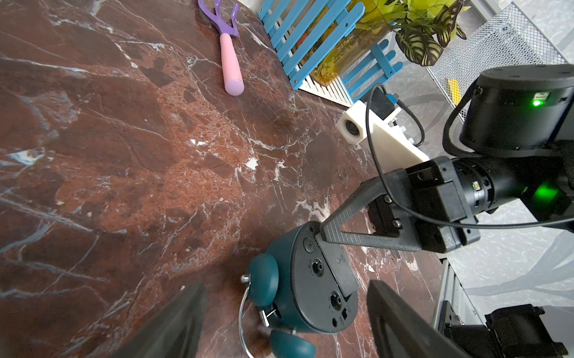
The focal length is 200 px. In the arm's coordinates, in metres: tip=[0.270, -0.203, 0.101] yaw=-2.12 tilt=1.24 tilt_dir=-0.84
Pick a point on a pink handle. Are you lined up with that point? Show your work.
Pink handle: pixel (230, 63)
Going straight down, the gripper lands at: (207, 312)
Gap right in the picture ≈ -0.046 m (measured parallel to the ground, though from here the point appears right of the landing spot)
Gap up in the picture ≈ 0.265 m
Picture right, in the arm's axes = (cos(yaw), sin(yaw)) = (cos(-2.12), sin(-2.12)) = (-0.522, -0.853)
Picture up, in the arm's axes = (-sin(yaw), cos(yaw)) = (0.853, -0.522)
Move = gap right * picture right + gap up * picture up = -0.046 * (-0.522, -0.853) + 0.265 * (0.853, -0.522) = (0.250, -0.099) m
Goal = tip + move = (0.270, -0.203) + (0.250, -0.099) = (0.520, -0.302) m
Distance to move = sqrt(0.250^2 + (-0.099)^2) = 0.269 m
Lined up (within 0.02 m)? 0.269 >= 0.02, so no
